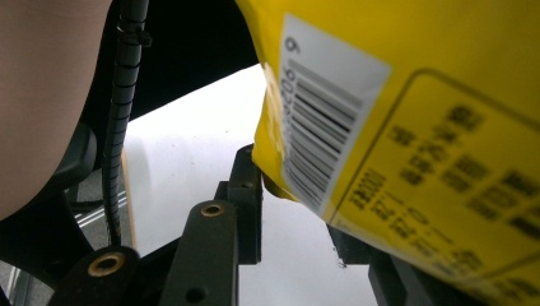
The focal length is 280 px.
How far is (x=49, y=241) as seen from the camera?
0.302 metres

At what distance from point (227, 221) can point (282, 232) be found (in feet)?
0.500

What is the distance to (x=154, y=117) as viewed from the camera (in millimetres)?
361

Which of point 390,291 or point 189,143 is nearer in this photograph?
point 390,291

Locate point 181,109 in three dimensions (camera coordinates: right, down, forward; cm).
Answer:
(-11.4, -5.7, 35.9)

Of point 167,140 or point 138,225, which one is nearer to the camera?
point 138,225

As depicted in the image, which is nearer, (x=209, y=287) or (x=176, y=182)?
(x=209, y=287)

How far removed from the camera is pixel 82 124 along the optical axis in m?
0.279

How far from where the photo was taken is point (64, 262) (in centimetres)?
32.8

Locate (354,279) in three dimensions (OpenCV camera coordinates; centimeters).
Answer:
(5.6, 8.3, 18.1)

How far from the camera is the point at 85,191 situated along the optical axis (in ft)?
4.217

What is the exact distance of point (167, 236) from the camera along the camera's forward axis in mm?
238

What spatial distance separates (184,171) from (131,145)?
0.098 meters

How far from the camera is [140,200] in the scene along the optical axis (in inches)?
10.76

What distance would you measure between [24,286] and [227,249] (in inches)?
56.54

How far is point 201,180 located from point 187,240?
0.211 meters

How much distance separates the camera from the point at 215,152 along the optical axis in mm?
291
